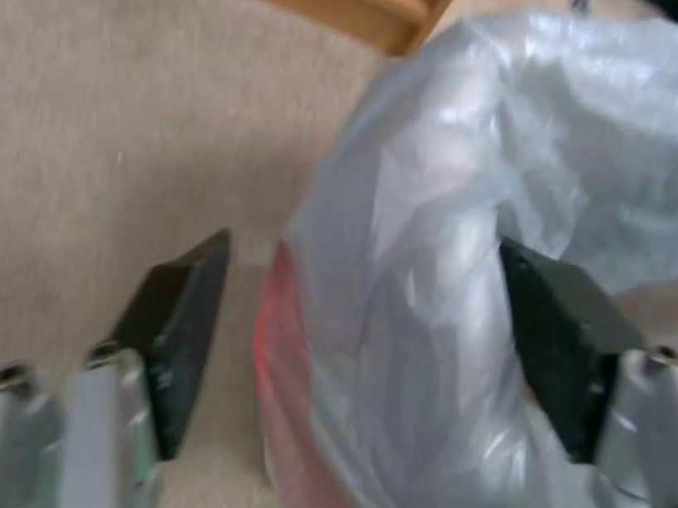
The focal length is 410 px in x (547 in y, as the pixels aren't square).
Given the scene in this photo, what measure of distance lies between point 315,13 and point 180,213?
0.224m

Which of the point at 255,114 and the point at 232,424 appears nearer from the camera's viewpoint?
the point at 232,424

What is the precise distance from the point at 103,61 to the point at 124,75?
0.062ft

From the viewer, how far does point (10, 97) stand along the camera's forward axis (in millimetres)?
307

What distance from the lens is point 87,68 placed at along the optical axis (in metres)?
0.336

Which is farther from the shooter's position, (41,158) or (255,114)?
(255,114)

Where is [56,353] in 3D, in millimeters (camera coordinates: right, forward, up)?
(-196, 272, -52)

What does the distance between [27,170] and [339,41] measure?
0.316 metres

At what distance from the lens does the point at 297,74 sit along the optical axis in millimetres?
424

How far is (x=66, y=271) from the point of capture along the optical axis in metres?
0.286

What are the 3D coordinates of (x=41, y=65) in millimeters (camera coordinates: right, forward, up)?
(-246, 321, 118)

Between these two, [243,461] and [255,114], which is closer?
[243,461]

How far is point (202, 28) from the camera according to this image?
1.280 feet

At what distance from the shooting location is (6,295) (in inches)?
10.45

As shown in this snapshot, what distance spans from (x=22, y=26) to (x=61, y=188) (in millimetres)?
116

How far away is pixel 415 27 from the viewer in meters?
0.452

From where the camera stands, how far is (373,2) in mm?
417

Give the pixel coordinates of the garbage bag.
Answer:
[451, 261]
